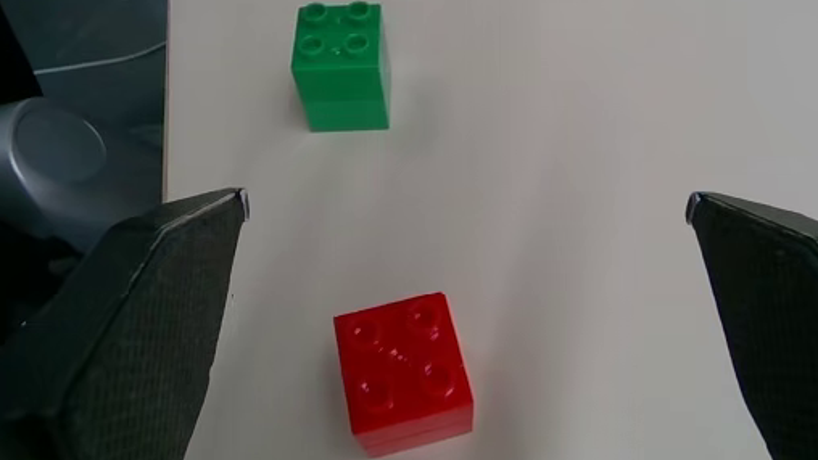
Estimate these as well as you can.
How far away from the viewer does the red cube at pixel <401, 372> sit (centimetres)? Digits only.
15.9

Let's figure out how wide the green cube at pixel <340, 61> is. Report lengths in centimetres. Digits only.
3.1

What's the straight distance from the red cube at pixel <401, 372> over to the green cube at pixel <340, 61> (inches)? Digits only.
4.1

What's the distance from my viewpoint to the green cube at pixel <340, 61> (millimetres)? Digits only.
214

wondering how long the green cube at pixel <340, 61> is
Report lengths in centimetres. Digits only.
4.6

